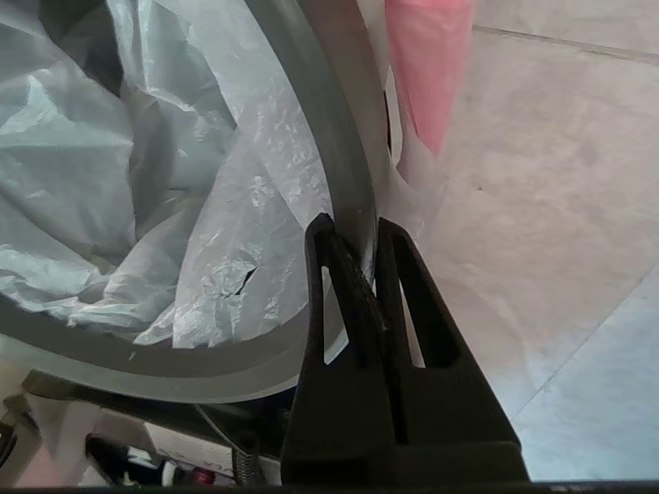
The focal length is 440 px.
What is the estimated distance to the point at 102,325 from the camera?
0.712 feet

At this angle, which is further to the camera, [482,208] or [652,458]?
[652,458]

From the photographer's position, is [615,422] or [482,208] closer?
[482,208]

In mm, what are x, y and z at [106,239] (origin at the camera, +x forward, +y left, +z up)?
(225, 113, 4)

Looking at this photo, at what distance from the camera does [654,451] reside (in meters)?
0.668

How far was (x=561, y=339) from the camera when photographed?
55.7cm

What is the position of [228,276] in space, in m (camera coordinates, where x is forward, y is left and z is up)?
(0.180, 0.041, -0.012)

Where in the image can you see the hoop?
(331, 136)

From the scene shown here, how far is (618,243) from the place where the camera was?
1.426 ft

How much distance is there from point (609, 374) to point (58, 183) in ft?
2.160

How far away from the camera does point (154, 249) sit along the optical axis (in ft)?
0.719

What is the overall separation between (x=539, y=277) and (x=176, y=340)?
16.75 inches

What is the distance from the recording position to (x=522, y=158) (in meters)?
0.395

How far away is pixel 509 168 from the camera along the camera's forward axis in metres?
0.406

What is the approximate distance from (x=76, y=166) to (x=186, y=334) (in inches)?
4.02

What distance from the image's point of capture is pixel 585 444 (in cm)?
70.7

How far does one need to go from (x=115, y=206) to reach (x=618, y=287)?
497mm

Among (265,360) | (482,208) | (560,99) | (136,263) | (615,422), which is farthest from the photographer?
(615,422)
